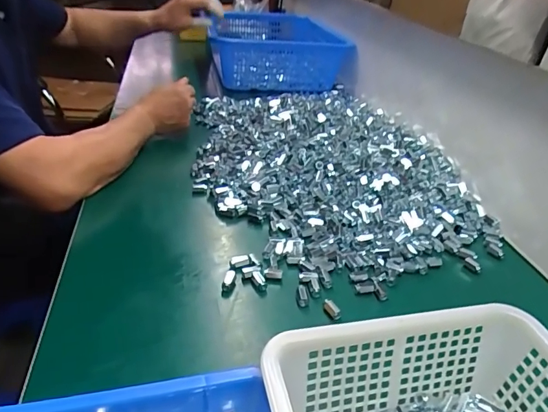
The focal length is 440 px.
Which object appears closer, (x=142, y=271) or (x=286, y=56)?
(x=142, y=271)

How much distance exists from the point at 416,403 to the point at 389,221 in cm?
26.6

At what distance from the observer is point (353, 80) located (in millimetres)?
1144

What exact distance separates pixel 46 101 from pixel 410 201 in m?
1.39

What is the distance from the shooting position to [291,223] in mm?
586

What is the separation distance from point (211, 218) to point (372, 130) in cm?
36.6

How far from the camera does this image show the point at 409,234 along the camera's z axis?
1.895 ft

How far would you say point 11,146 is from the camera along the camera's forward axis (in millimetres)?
547

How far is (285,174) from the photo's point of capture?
2.197 feet

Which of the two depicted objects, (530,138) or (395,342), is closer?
(395,342)

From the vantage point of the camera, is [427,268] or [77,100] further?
[77,100]

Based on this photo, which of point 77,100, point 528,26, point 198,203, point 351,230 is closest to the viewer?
point 351,230

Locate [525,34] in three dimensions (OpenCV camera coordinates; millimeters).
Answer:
(839, -572, 1446)

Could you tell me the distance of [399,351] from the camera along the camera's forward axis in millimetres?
352

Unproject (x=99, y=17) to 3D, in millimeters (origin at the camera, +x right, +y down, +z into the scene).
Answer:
(-404, -437, 1008)

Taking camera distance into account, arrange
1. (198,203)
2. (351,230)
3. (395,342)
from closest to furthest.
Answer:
(395,342), (351,230), (198,203)

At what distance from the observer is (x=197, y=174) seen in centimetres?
68.2

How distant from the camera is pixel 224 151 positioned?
0.72 metres

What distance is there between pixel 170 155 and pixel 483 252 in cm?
50.7

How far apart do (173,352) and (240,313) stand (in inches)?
3.17

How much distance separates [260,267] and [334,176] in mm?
236

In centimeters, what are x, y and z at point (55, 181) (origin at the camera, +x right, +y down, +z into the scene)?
(-28.0, -3.2, 56.0)

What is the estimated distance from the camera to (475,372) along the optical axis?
0.38 metres
